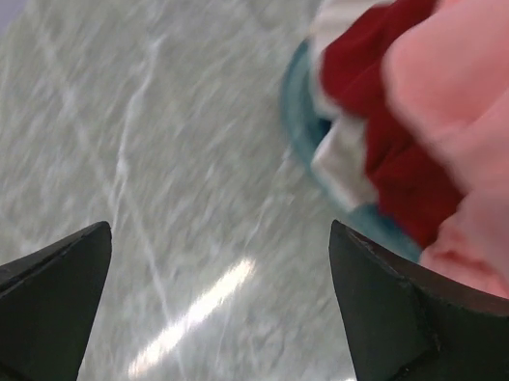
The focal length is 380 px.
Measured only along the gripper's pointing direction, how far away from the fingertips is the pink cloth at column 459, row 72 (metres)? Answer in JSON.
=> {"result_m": 0.064}
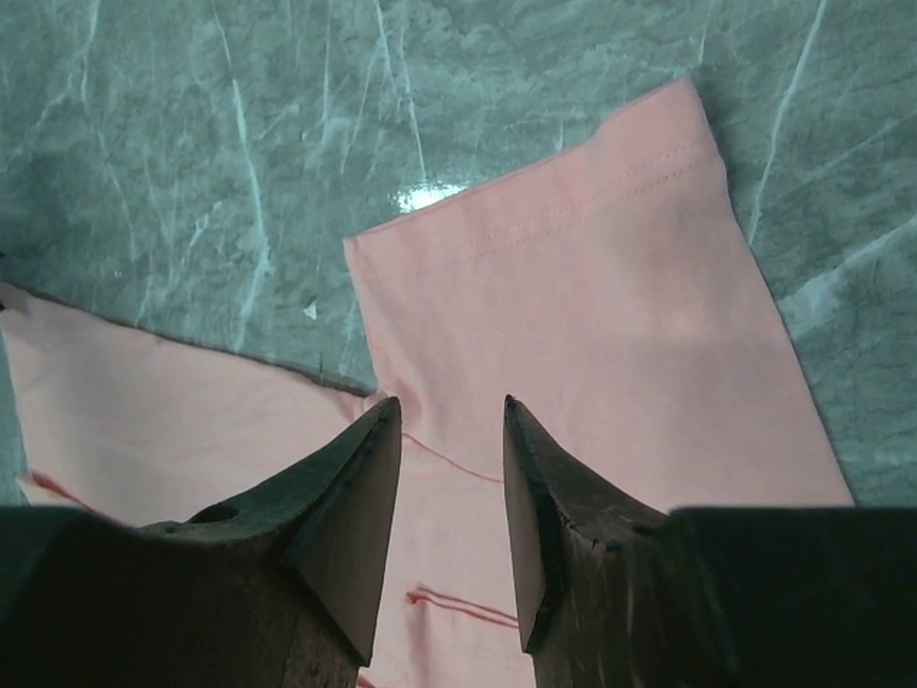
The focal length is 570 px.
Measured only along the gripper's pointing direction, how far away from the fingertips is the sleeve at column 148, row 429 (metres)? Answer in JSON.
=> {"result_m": 0.128}
